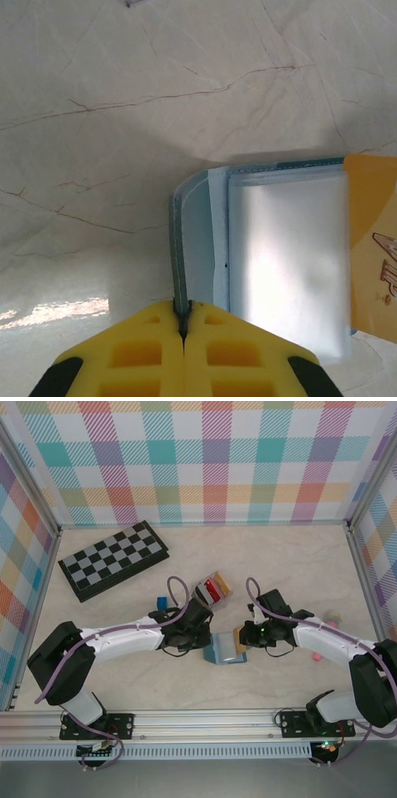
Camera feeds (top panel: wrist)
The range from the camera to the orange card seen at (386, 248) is 14.6 cm.
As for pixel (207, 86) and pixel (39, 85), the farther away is pixel (207, 86).
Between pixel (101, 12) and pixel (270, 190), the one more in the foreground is pixel (101, 12).
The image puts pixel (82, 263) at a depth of 12.6 cm.
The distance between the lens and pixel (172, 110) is 13.2 cm.
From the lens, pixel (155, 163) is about 13.2 cm away.
